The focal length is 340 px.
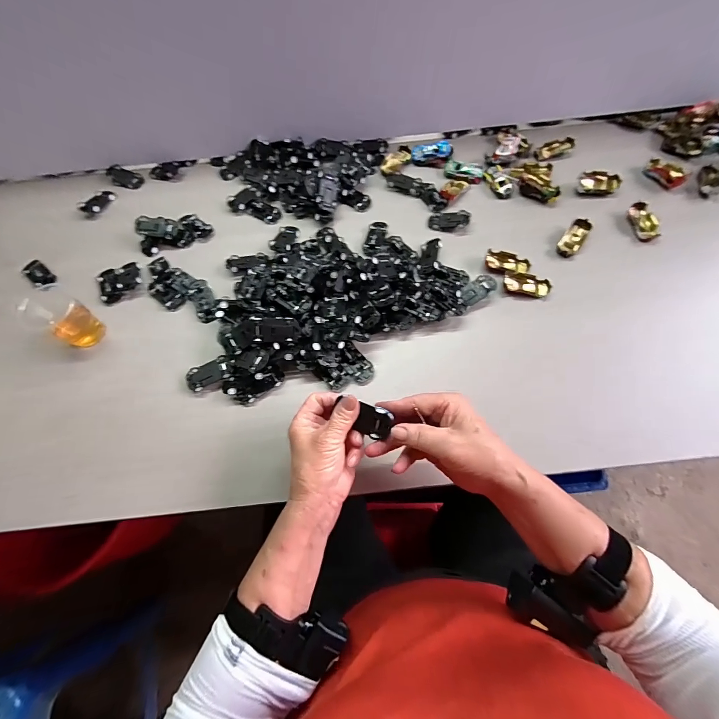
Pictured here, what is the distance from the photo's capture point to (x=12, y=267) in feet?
1.780

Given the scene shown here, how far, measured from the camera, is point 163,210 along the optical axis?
0.586m

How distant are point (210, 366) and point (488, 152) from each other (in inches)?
22.79

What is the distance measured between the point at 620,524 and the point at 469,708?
1062mm

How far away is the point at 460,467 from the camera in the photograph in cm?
29.7

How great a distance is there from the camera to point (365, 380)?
0.443m

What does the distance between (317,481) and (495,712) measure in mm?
185

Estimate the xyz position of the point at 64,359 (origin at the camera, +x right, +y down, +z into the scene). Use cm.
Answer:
(-41.4, 0.0, 47.9)

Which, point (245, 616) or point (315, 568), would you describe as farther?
point (315, 568)

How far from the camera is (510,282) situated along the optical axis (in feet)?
1.575

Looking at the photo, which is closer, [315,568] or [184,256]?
[315,568]

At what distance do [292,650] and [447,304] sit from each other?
0.401 meters

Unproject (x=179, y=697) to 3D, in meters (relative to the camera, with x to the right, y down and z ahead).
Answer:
(-0.146, 0.274, 0.277)

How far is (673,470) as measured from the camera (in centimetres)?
107.5

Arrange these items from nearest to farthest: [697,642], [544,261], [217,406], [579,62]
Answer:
1. [697,642]
2. [217,406]
3. [544,261]
4. [579,62]

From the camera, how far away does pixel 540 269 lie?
49.0 centimetres

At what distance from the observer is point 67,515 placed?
456mm

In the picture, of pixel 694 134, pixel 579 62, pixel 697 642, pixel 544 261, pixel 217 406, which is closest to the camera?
pixel 697 642

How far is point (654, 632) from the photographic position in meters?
0.262

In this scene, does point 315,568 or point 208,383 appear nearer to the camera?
point 315,568

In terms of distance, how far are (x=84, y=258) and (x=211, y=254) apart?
20.5 cm

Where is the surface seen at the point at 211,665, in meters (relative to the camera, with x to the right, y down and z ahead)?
(-0.122, 0.251, 0.280)

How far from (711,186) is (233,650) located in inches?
33.85
